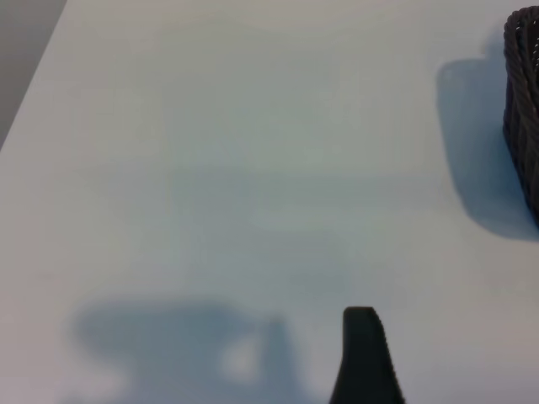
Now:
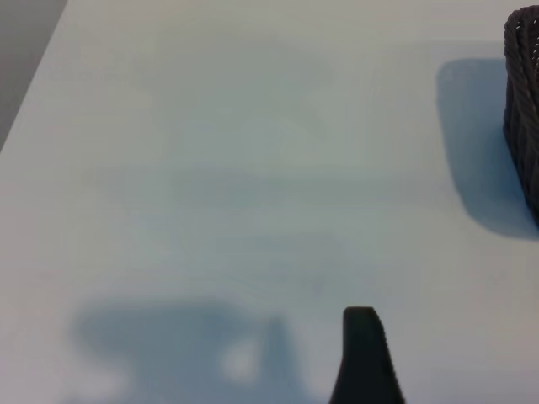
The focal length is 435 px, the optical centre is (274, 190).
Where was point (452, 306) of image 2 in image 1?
[452, 307]
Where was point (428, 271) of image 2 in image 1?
[428, 272]
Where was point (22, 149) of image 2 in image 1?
[21, 149]
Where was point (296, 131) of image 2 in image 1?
[295, 132]
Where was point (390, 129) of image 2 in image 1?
[390, 129]
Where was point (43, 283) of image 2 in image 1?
[42, 283]
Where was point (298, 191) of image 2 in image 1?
[298, 191]
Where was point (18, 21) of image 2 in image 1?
[18, 21]
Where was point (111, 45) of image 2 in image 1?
[111, 46]
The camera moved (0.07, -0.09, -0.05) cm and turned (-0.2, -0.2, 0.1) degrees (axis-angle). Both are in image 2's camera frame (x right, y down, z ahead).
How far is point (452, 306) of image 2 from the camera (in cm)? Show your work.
Same point in image 1: (452, 307)
Lens distortion: small
Corrected for the turn = (452, 307) rotated by (0.2, 0.2, -0.1) degrees = (454, 305)
Parallax in x = 454 − 452 = 2 px, too small to triangulate
Depth ≈ 28.1 cm
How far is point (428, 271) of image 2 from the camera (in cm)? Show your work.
Same point in image 1: (428, 272)
Lens distortion: small
Corrected for the turn = (428, 272) rotated by (0.2, 0.2, -0.1) degrees = (430, 270)
Parallax in x = 430 − 428 = 2 px, too small to triangulate
Depth ≈ 29.5 cm
